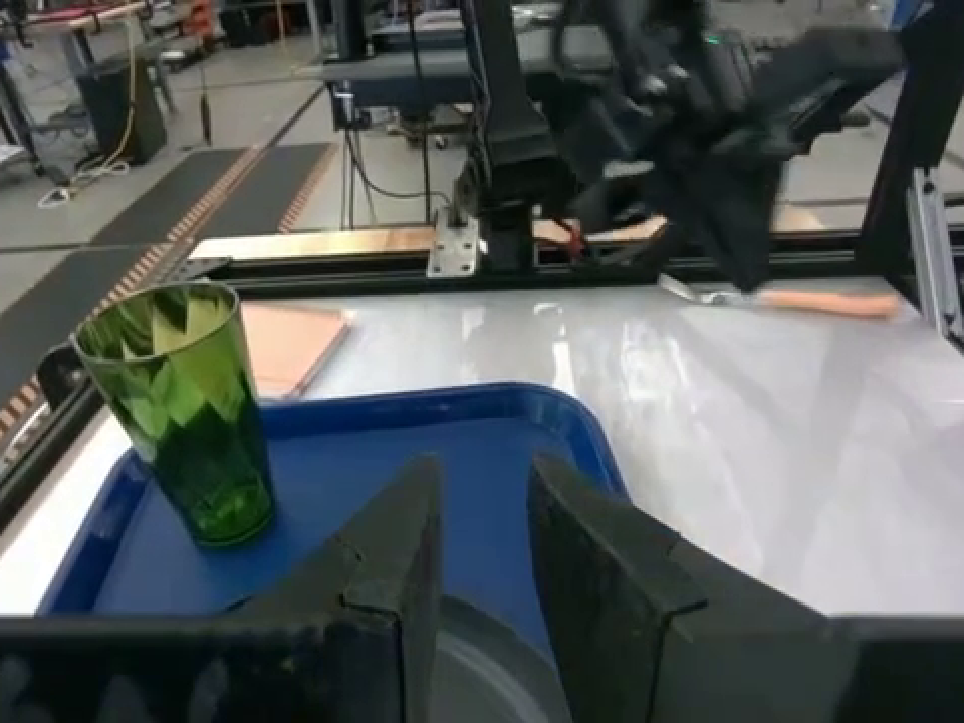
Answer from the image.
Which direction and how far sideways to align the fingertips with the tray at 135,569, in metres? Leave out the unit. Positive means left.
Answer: 0.197
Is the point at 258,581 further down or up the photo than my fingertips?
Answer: down
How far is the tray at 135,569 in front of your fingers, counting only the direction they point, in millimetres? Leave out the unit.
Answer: 250
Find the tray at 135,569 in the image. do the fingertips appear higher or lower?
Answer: higher
